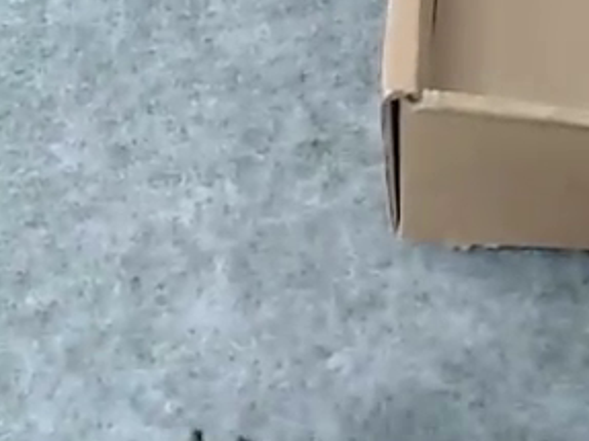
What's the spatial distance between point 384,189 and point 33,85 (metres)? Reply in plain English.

The real-world distance between point 384,189 and point 33,85 is approximately 0.091 metres.

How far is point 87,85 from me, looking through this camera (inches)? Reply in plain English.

Seen from the camera, point 87,85 lies at a depth of 8.9 inches.

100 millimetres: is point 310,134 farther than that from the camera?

yes

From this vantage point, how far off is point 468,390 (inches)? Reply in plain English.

Point 468,390 is at a depth of 6.9 inches.

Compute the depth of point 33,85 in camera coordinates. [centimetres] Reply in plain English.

The estimated depth of point 33,85 from the camera is 23.0 centimetres.

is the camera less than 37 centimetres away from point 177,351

yes

